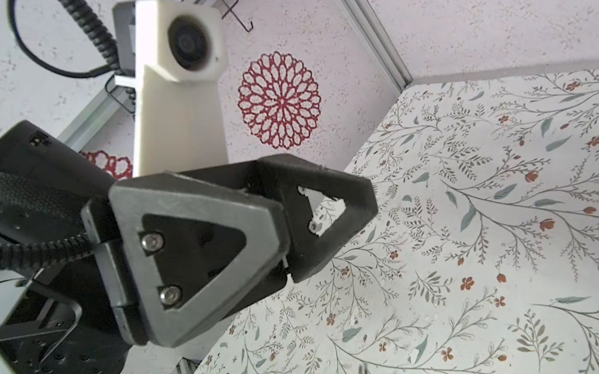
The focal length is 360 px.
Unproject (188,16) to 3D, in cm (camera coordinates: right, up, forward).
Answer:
(-4.8, 7.2, 18.7)

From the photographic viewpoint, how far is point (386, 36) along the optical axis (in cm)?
78.3

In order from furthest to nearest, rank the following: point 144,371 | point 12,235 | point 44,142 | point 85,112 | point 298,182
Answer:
1. point 144,371
2. point 85,112
3. point 44,142
4. point 12,235
5. point 298,182

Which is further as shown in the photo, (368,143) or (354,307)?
(368,143)

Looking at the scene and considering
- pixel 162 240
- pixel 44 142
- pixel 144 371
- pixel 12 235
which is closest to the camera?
pixel 162 240

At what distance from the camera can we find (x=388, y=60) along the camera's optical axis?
0.808 meters

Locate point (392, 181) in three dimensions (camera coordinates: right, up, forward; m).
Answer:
(0.163, 0.008, 0.606)

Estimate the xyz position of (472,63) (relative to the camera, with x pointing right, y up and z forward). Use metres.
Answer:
(0.327, 0.215, 0.654)

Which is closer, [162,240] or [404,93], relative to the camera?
[162,240]

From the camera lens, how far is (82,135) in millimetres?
616

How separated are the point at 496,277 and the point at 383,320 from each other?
0.149 m

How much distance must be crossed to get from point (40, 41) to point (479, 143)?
0.639m

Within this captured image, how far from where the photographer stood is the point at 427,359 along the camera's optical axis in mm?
356

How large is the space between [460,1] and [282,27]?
1.058 feet

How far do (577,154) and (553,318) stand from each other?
0.636ft

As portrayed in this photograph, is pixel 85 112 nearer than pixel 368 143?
Yes

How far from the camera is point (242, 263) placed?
4.68 inches

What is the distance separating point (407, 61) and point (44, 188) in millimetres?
735

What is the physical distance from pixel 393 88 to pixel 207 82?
2.384 feet

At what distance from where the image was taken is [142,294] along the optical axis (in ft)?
0.469

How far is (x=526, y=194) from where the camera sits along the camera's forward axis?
39.4cm

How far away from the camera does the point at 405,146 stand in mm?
641

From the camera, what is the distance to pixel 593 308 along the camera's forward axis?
0.885ft
